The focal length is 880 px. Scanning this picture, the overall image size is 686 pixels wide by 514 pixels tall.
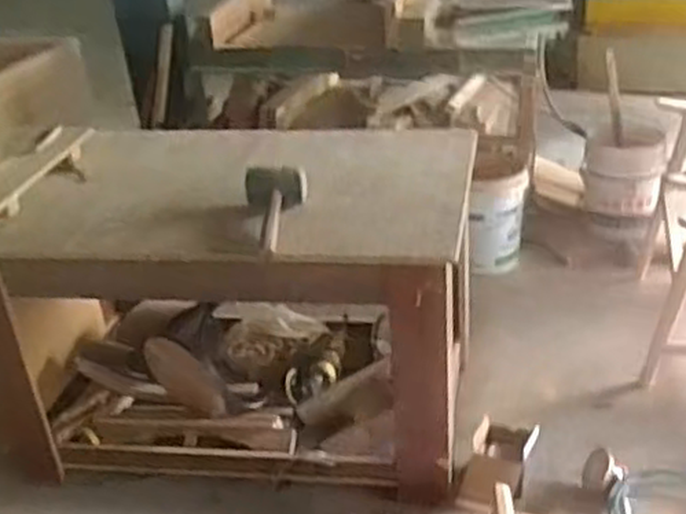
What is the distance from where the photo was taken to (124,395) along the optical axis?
232.5 centimetres

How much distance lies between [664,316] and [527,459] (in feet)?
1.92

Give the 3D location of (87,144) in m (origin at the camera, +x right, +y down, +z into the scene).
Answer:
(-0.615, -0.262, 2.202)

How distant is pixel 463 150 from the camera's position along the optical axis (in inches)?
84.63

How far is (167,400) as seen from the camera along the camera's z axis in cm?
238.0

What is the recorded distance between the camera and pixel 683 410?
2322 millimetres

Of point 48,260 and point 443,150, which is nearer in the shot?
point 48,260

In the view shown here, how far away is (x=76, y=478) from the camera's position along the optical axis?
7.168ft

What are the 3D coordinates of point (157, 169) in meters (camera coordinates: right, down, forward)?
(-0.421, -0.192, 2.066)

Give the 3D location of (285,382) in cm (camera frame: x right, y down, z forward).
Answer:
(-15.0, 33.7, 231.3)

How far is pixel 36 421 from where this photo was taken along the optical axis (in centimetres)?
214.6

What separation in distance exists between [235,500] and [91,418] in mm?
424

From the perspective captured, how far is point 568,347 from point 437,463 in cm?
74.2

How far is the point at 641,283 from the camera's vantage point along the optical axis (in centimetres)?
280.2

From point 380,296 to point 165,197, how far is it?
537mm

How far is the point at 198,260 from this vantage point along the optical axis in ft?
5.78

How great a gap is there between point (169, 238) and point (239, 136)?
0.39 metres

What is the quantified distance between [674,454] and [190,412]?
1.24m

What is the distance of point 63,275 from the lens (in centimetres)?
199.8
